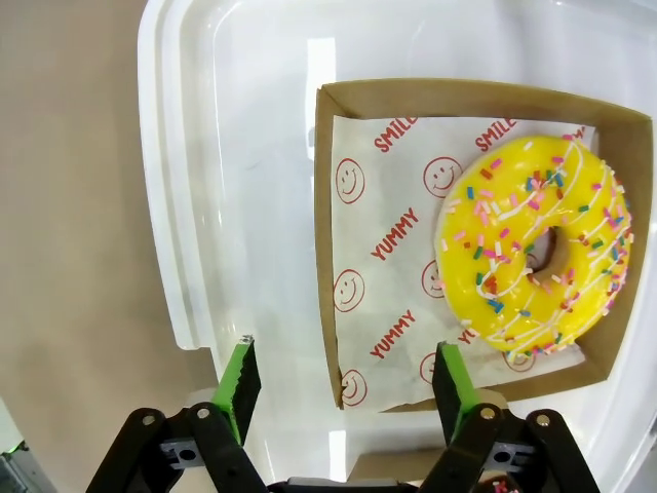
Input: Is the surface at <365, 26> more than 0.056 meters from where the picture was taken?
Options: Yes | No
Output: Yes
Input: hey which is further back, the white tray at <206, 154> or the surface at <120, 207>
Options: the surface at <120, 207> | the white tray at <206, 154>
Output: the surface at <120, 207>
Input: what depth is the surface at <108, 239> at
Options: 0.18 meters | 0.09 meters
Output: 0.18 meters
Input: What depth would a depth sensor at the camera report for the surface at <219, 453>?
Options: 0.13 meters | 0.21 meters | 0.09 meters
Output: 0.09 meters
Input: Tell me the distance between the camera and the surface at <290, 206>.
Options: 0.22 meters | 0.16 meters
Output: 0.16 meters
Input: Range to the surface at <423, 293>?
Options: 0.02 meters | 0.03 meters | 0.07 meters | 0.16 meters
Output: 0.16 meters
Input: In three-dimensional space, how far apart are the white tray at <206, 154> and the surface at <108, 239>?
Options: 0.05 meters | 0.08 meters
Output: 0.08 meters
